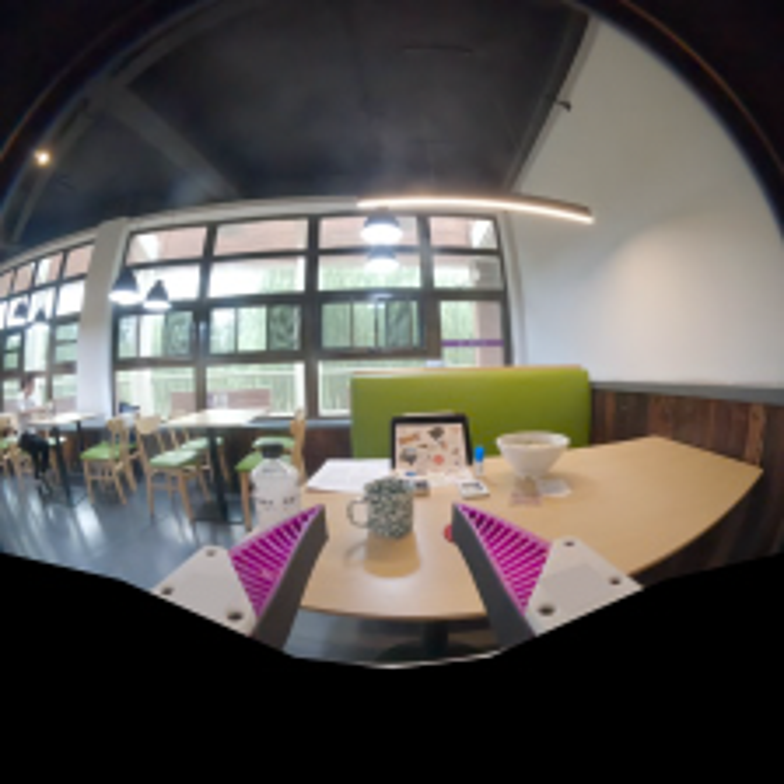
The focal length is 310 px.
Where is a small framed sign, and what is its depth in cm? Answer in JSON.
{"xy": [428, 442], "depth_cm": 91.1}
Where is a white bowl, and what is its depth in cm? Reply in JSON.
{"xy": [533, 456], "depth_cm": 67.8}
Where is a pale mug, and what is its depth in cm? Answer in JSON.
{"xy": [383, 512], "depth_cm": 49.3}
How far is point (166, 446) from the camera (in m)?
2.401
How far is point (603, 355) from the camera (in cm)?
145.9
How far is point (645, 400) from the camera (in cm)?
100.7
